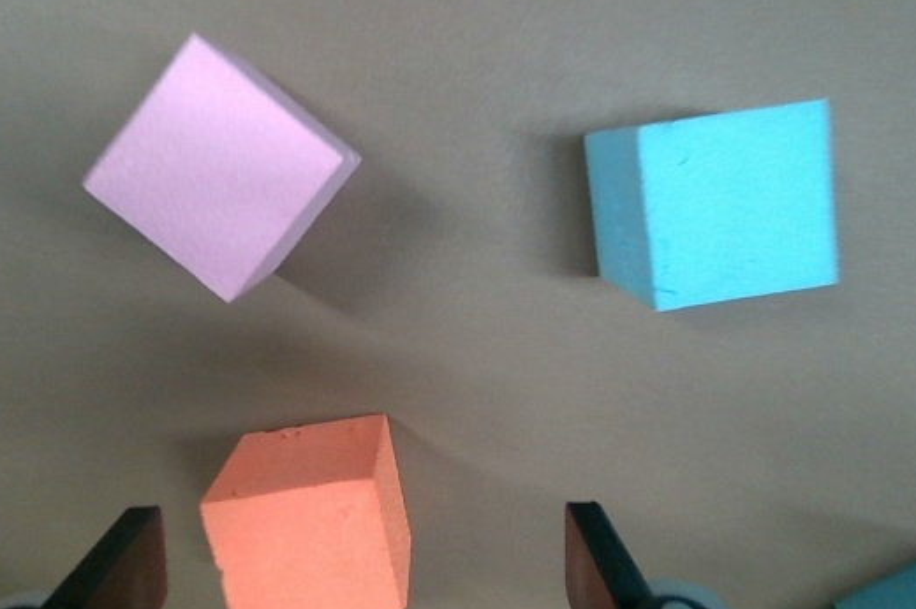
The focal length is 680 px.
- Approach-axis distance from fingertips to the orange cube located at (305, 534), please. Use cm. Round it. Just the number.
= 6
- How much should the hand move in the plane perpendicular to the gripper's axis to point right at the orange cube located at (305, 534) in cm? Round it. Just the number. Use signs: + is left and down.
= (2, 4)
